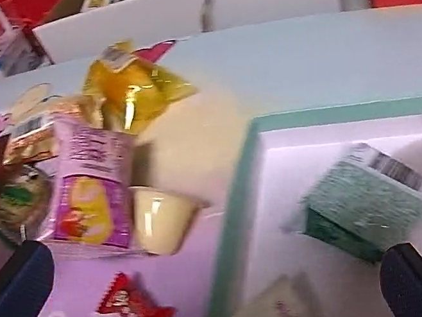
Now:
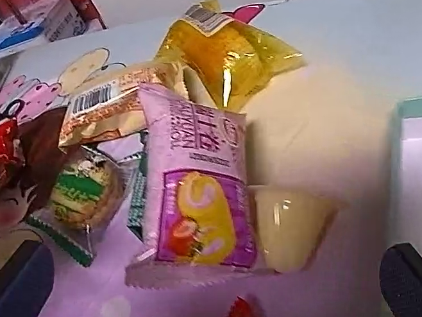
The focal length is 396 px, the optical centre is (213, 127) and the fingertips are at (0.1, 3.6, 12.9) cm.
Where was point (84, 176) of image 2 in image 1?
[21, 187]
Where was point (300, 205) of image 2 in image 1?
[170, 202]
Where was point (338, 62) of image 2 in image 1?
[226, 88]
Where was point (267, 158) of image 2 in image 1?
[157, 169]
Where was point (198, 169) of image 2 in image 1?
[86, 174]
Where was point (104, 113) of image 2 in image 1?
[38, 138]
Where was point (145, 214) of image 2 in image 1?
[49, 207]
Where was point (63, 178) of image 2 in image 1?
[6, 189]
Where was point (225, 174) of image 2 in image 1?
[107, 178]
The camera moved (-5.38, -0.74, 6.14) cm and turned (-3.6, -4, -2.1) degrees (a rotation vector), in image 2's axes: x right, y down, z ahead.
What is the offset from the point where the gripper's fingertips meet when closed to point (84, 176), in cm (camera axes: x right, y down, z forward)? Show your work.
Match in image 1: (21, 187)
Lens distortion: too large to triangulate
Estimated depth ~ 25.2 cm
Right of the camera ~ -8.5 cm
Down from the camera ~ 3.2 cm
From the fingertips = (right, down, depth) - fingertips = (-8.5, 3.2, 25.2) - (0.1, 3.6, 12.9) = (-8.6, -0.4, 12.3) cm
Would the fingertips close on that exact spot? no
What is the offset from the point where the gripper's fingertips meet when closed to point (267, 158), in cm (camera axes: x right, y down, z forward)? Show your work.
Match in image 1: (157, 169)
Lens distortion: small
Without the rotation = (157, 169) rotated by (3.6, 4, 2.1) degrees = (184, 142)
Parallax in x = 184 - 267 = -83 px
Pixels from centre = 184 - 213 = -29 px
Depth = (focal length * move right - pixels from centre * move ahead) / parallax = (396 * (-5.38) - (-29) * 6.14) / (-83) = (-2130.48 - (-178.06)) / (-83) = -1952.42 / (-83) = 23.5 cm
Right of the camera = (x - centre x) * depth / focal length = (267 - 213) * 23.5 / 396 = 3.2 cm
Down from the camera = (y - centre y) * depth / focal length = (158 - 127) * 23.5 / 396 = 1.8 cm
From the fingertips = (right, down, depth) - fingertips = (3.2, 1.8, 23.5) - (0.1, 3.6, 12.9) = (3.1, -1.8, 10.6) cm
Would the fingertips close on that exact spot? no
